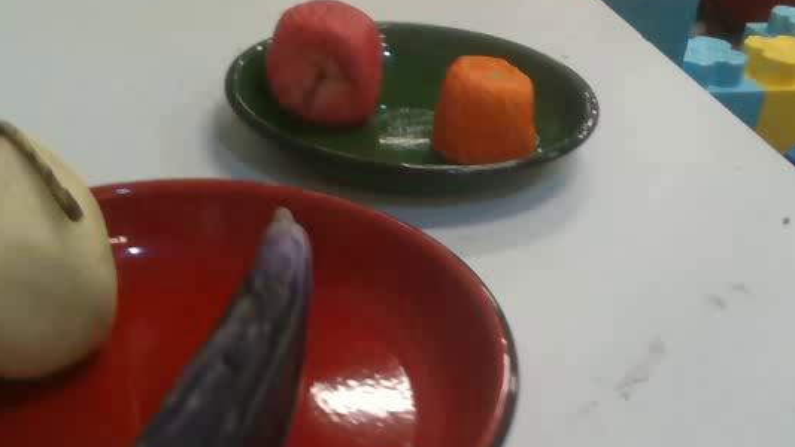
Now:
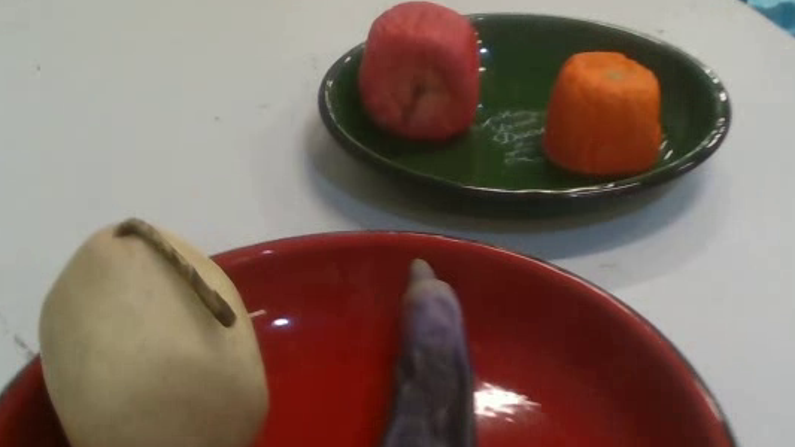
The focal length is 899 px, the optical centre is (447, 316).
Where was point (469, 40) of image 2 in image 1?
[369, 37]
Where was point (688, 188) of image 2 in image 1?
[556, 182]
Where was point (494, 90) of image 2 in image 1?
[396, 88]
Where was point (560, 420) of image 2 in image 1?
[388, 351]
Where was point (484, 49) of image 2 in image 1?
[387, 52]
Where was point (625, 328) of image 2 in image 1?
[452, 274]
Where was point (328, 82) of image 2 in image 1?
[237, 65]
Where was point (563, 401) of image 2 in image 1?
[394, 336]
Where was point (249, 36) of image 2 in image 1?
[182, 26]
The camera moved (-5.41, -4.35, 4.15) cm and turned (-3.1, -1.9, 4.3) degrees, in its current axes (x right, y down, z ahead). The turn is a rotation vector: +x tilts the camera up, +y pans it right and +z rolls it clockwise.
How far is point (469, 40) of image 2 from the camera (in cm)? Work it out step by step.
Match in image 1: (369, 37)
Lens distortion: small
Corrected for the turn = (369, 37) rotated by (3.1, 1.9, -4.3) degrees = (375, -11)
Shift in x = 375 - 469 = -94 px
Pixels from centre = 375 - 447 = -72 px
Depth = (focal length * move right - pixels from centre * move ahead) / shift = (899 * (-5.41) - (-72) * 4.15) / (-94) = (-4863.59 - (-298.8)) / (-94) = -4564.79 / (-94) = 48.6 cm
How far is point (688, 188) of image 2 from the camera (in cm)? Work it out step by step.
Match in image 1: (556, 182)
Lens distortion: small
Corrected for the turn = (556, 182) rotated by (3.1, 1.9, -4.3) degrees = (575, 122)
Shift in x = 575 - 688 = -113 px
Pixels from centre = 575 - 447 = 128 px
Depth = (focal length * move right - pixels from centre * move ahead) / shift = (899 * (-5.41) - 128 * 4.15) / (-113) = (-4863.59 - 531.2) / (-113) = -5394.79 / (-113) = 47.7 cm
